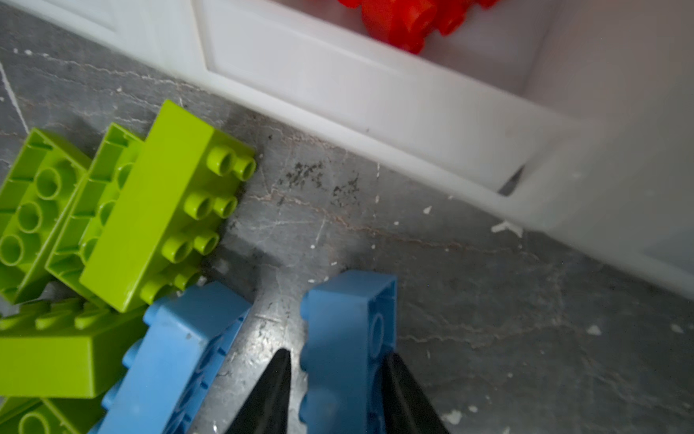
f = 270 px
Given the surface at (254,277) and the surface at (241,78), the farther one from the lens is the surface at (254,277).
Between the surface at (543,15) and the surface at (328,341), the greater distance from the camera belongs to the surface at (543,15).
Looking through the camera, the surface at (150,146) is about 8 centimeters away.
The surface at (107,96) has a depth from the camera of 12 centimeters.
